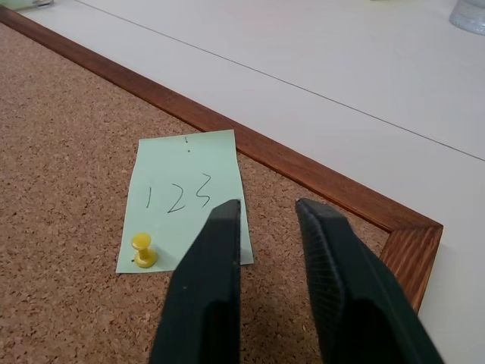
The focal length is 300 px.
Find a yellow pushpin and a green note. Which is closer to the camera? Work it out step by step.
Yellow pushpin: at (142, 249), depth ≈ 10.1 cm
Green note: at (186, 199), depth ≈ 12.9 cm
Compare the depths: 10.1 < 12.9
Closer: yellow pushpin
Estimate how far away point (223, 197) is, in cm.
13.1
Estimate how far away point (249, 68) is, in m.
0.247
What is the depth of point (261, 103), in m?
0.212
